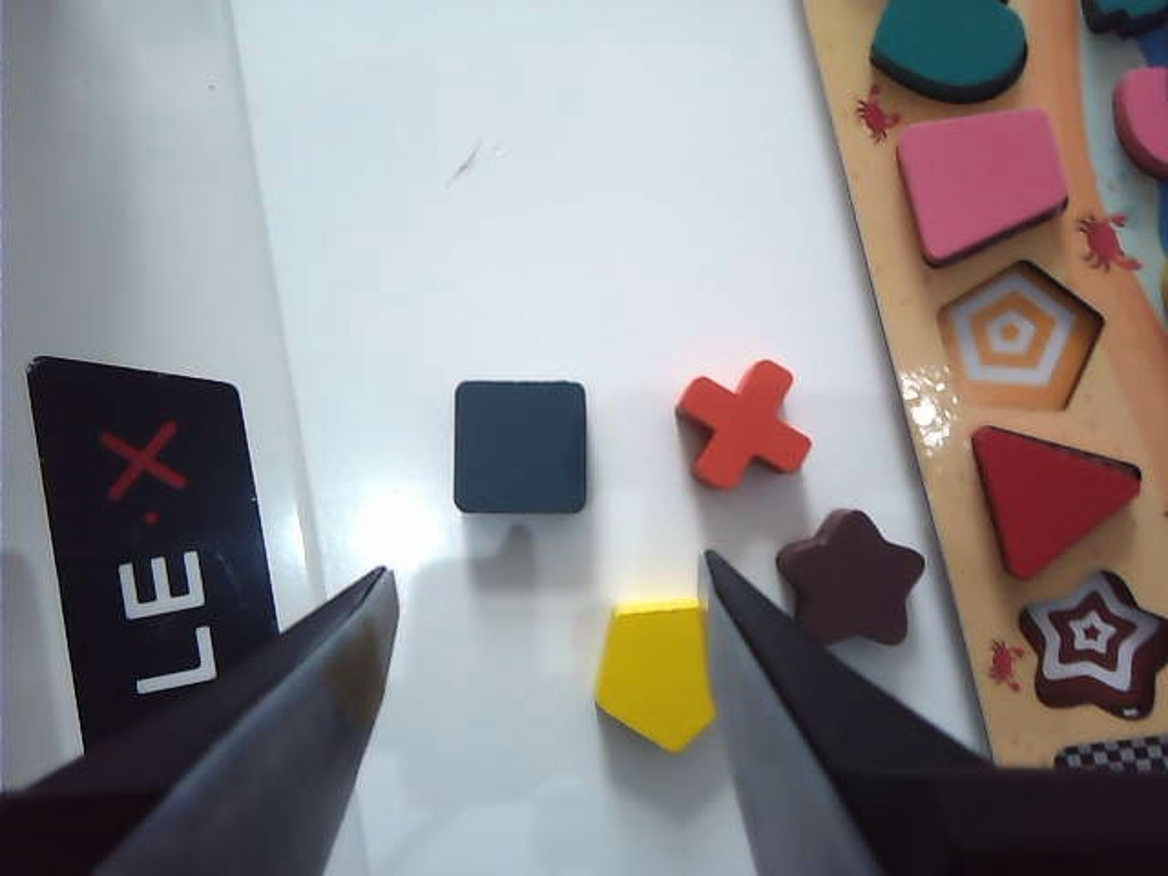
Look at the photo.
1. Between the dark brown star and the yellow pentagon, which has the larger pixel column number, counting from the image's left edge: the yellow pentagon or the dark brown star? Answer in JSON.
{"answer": "the dark brown star"}
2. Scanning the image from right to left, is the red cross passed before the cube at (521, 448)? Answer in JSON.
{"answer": "yes"}
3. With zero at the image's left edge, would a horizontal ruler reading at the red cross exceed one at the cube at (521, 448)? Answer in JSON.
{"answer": "yes"}
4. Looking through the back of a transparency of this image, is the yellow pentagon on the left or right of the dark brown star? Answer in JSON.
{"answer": "right"}
